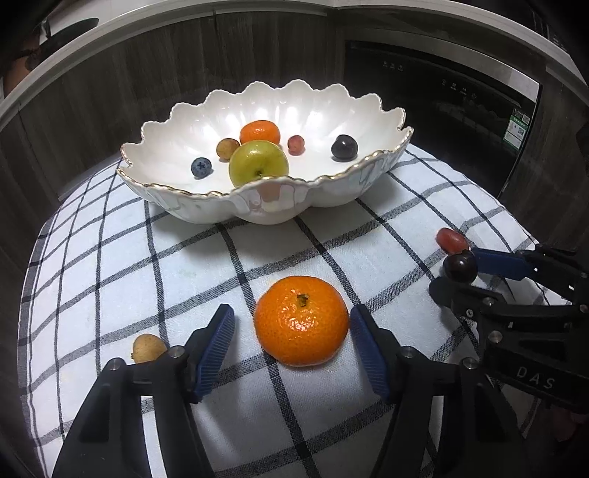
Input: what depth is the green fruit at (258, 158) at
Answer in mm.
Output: The camera is 156 mm from the green fruit at (258, 158).
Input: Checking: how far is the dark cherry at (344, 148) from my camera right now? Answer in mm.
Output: Depth: 210 mm.
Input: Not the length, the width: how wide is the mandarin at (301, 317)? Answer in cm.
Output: 4.4 cm
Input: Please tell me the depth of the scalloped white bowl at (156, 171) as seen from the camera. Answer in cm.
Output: 18.6 cm.
